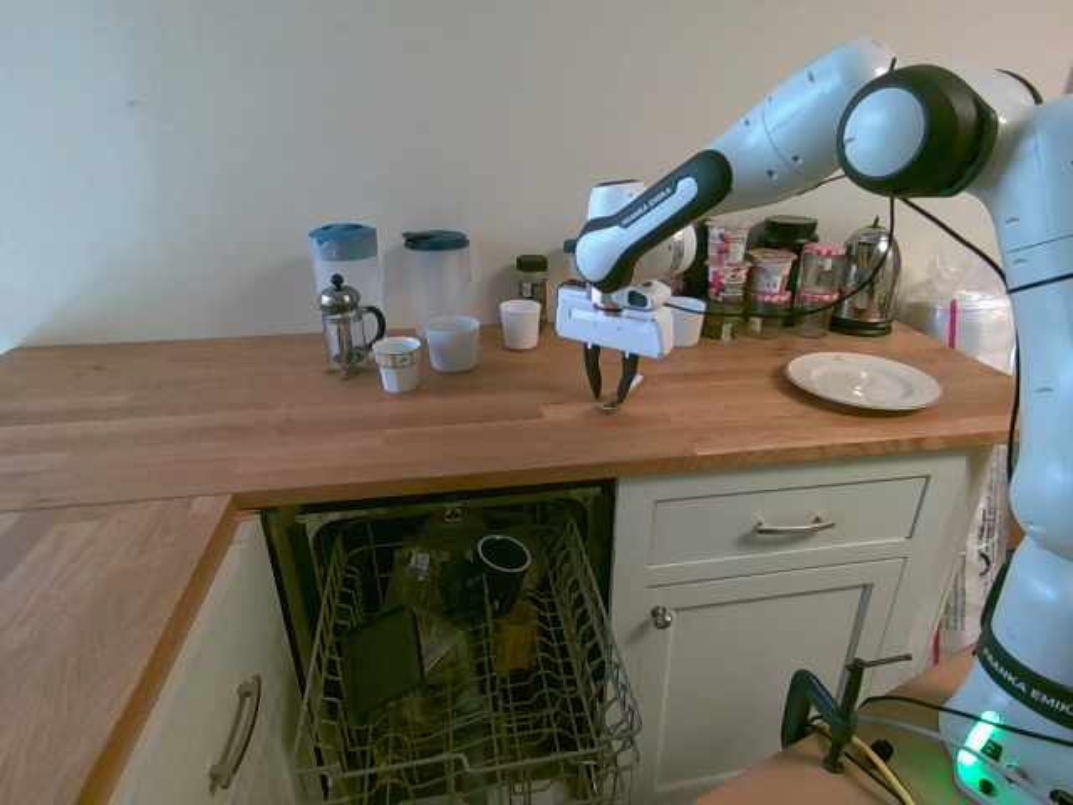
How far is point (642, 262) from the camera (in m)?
0.87
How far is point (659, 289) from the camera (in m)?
1.01
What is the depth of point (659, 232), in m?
0.80
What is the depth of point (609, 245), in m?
0.85
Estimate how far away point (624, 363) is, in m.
1.07
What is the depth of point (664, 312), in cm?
100.7
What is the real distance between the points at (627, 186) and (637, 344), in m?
0.23
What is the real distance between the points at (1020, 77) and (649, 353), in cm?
54.2
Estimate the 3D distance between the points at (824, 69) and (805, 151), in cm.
7.5
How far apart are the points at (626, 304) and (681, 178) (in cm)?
26.8
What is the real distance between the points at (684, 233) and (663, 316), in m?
0.14
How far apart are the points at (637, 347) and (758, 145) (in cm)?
38.5
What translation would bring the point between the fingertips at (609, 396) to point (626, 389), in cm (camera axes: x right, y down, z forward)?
2.3, -1.1, -4.0
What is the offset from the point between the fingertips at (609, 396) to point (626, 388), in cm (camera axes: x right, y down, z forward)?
2.3, -1.3, -4.1
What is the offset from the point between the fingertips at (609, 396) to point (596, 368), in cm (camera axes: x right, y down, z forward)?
-2.3, -4.7, -1.0
